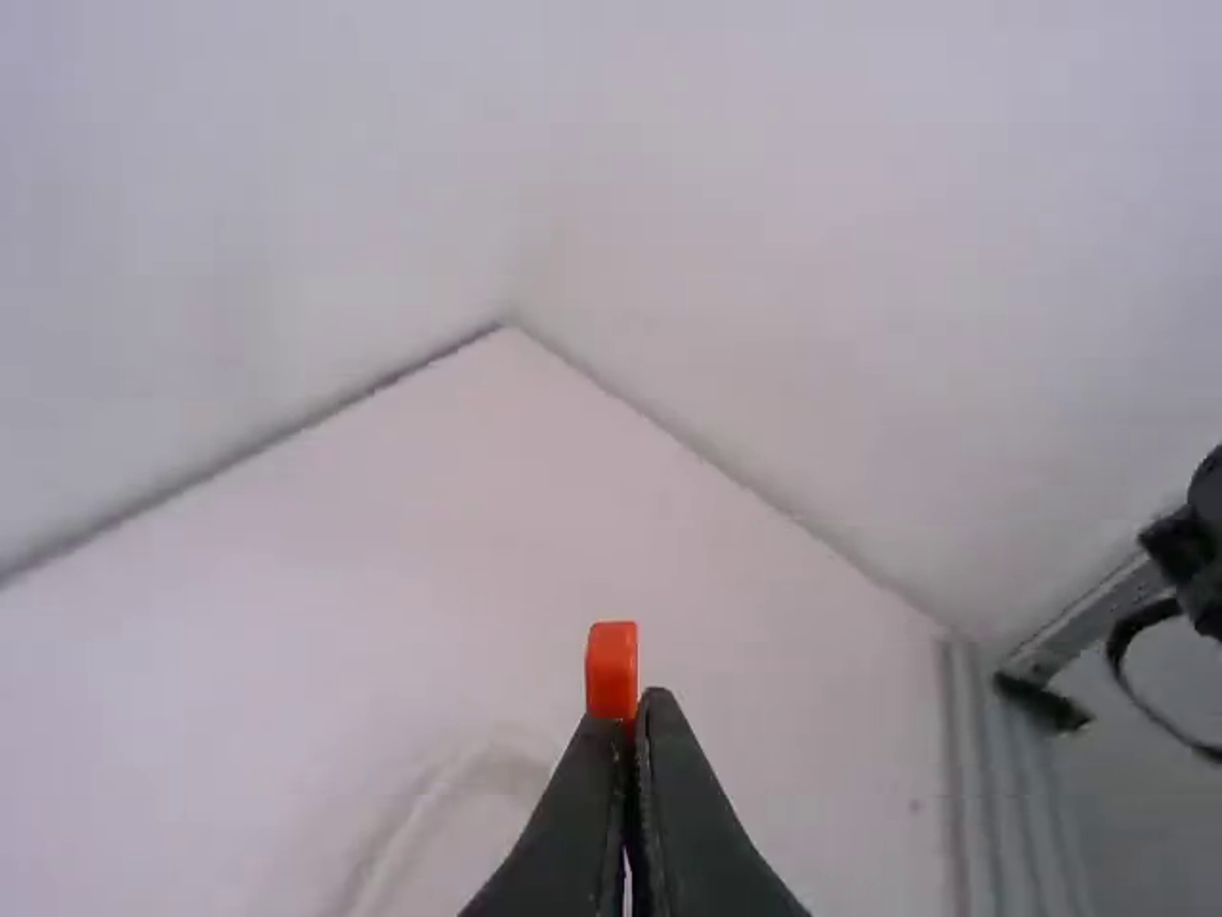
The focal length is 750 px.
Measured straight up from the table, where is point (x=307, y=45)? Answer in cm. 31.3 cm.
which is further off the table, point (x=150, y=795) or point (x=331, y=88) Point (x=331, y=88).
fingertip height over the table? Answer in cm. 36.7 cm.
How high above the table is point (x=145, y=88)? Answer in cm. 28.3 cm.
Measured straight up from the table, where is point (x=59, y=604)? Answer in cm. 0.0 cm.
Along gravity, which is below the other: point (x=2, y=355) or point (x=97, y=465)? Point (x=97, y=465).
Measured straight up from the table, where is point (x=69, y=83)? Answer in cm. 28.3 cm.
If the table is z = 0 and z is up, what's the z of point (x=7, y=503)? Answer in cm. 4.4 cm.
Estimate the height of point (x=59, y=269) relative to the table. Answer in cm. 19.2 cm.
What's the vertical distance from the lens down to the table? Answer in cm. 44.0 cm.
